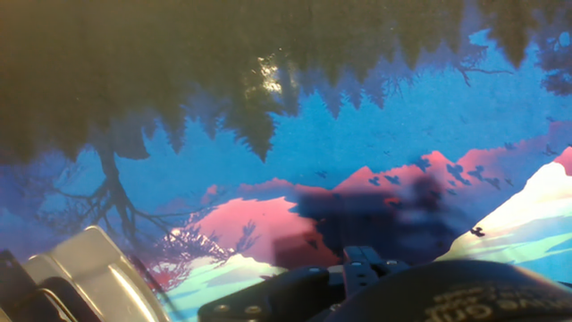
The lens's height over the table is 0.426 m.
